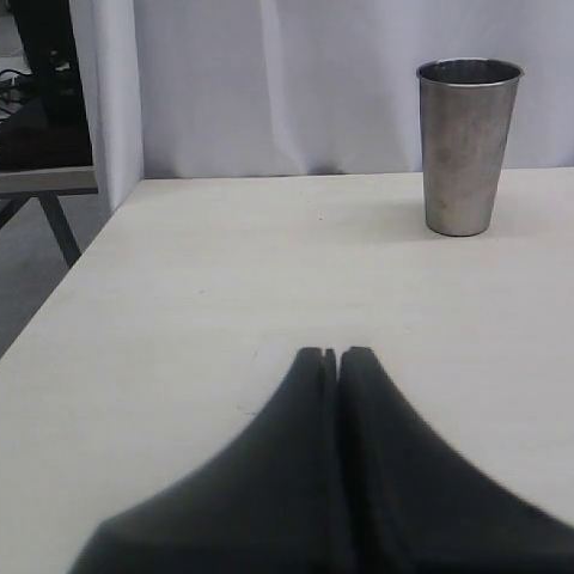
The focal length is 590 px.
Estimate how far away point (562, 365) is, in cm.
39.5
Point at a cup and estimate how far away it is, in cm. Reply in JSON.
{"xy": [466, 142], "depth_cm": 49.5}
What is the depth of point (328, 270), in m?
0.51
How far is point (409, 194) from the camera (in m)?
0.64
